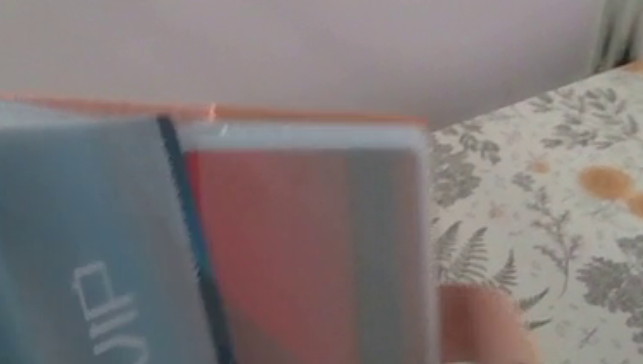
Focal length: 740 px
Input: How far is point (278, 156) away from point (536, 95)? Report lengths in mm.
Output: 673 mm
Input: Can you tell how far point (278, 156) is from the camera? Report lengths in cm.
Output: 11.8 cm
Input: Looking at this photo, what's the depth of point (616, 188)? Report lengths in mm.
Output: 592 mm
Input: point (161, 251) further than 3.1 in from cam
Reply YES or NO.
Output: YES
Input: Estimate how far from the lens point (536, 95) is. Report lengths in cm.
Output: 74.9 cm
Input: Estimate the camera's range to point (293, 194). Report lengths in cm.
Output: 11.9 cm
